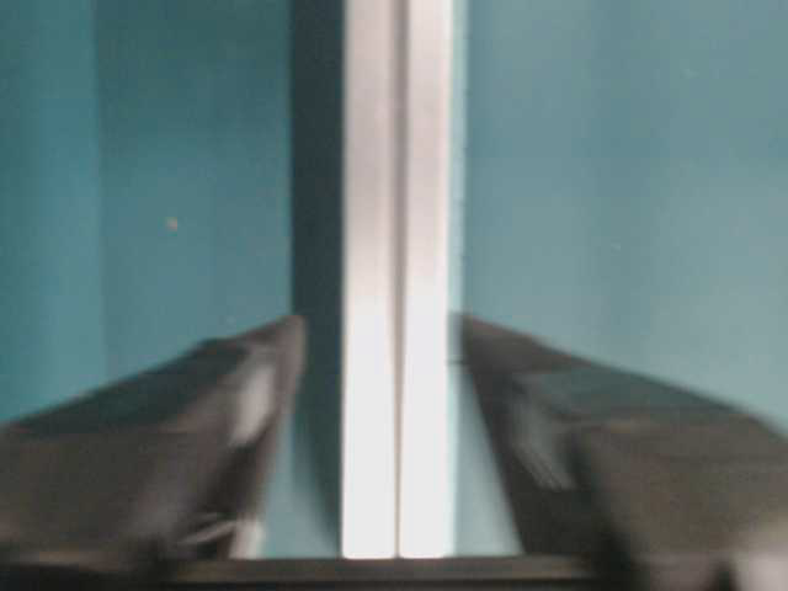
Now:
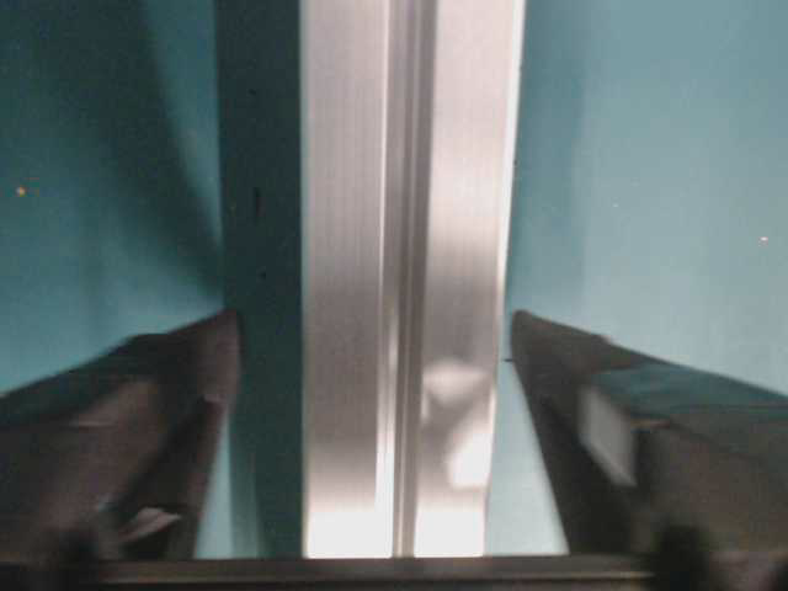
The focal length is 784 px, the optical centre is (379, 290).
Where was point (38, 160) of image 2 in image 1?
[184, 201]
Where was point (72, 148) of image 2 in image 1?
[204, 194]
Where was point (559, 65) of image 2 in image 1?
[491, 141]
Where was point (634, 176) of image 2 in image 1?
[541, 206]
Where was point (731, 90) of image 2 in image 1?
[595, 153]
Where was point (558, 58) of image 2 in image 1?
[490, 137]
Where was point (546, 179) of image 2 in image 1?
[487, 208]
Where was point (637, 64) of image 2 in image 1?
[537, 140]
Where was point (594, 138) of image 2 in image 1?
[515, 183]
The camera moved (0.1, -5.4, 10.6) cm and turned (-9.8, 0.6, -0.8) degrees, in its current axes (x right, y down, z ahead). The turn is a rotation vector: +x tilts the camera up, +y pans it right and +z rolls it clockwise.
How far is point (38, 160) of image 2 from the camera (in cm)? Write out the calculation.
Match in image 1: (184, 201)
Lens distortion: small
Corrected for the turn = (184, 201) rotated by (9.8, -0.6, 0.8) degrees = (170, 58)
Shift in x = 170 − 38 = 132 px
Pixels from centre = 170 − 379 = -209 px
Depth = (focal length × move right − pixels from centre × move ahead) ÷ shift = (784 × 0.1 − (-209) × 10.6) ÷ 132 = (78.4 − (-2215.4)) ÷ 132 = 2293.8 ÷ 132 = 17.4 cm
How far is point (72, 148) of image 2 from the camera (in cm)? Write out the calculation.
Match in image 1: (204, 194)
Lens distortion: small
Corrected for the turn = (204, 194) rotated by (9.8, -0.6, 0.8) degrees = (191, 51)
Shift in x = 191 − 72 = 119 px
Pixels from centre = 191 − 379 = -188 px
Depth = (focal length × move right − pixels from centre × move ahead) ÷ shift = (784 × 0.1 − (-188) × 10.6) ÷ 119 = (78.4 − (-1992.8)) ÷ 119 = 2071.2 ÷ 119 = 17.4 cm
